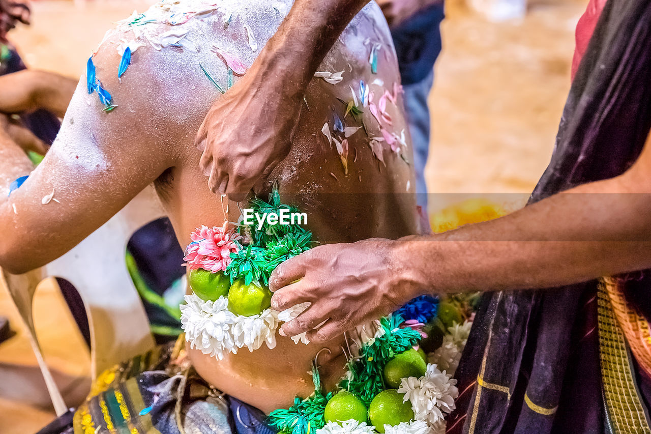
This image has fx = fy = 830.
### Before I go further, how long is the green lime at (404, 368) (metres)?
close to 0.048 metres

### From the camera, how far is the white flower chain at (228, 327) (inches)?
33.2 inches from the camera.

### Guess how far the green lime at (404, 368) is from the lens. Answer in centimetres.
I'd say 91.1 centimetres.

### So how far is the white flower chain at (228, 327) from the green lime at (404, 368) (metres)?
Just about 0.203 metres.

